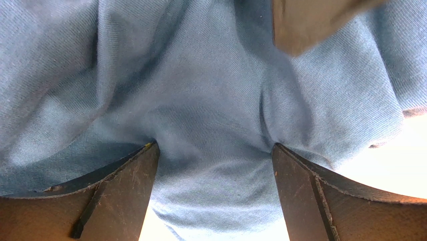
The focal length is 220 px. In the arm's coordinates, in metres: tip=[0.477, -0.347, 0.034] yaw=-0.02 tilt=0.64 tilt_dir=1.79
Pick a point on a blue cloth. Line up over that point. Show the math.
Blue cloth: pixel (210, 100)
Where the gripper would land: (215, 150)
Offset right in the picture ≈ -0.001 m
Offset up in the picture ≈ 0.036 m
Picture right, in the arm's axes = (cos(yaw), sin(yaw)) = (cos(-0.02), sin(-0.02)) = (1.000, -0.020)
Picture up, in the arm's axes = (-sin(yaw), cos(yaw)) = (0.020, 1.000)
Move = offset right * picture right + offset up * picture up = -0.001 * (1.000, -0.020) + 0.036 * (0.020, 1.000) = (0.000, 0.036) m
Goal = tip + move = (0.477, -0.347) + (0.000, 0.036) = (0.477, -0.311) m
Distance to move = sqrt(0.000^2 + 0.036^2) = 0.036 m
Lined up before the move (within 0.02 m)? 0.036 >= 0.02, so no
